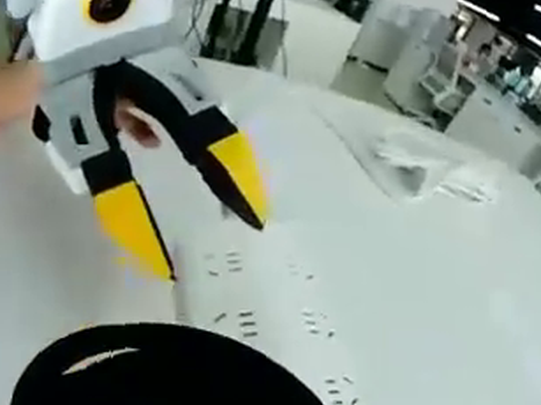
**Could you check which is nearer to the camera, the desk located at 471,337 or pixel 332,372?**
pixel 332,372

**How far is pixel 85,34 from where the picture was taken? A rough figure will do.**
16 cm

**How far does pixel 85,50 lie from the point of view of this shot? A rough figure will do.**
17 cm

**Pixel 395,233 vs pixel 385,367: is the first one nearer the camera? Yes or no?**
no

